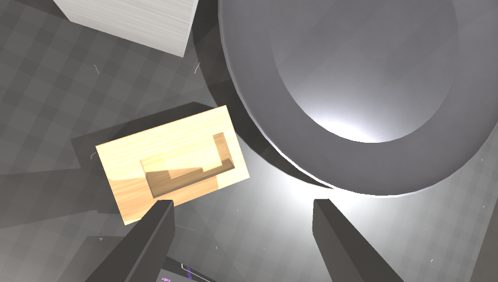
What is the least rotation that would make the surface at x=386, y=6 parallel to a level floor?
0 deg.
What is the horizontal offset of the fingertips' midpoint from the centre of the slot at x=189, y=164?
0.029 m.
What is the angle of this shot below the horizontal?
75 deg.
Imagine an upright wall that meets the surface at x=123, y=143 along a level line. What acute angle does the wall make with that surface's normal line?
0 deg.
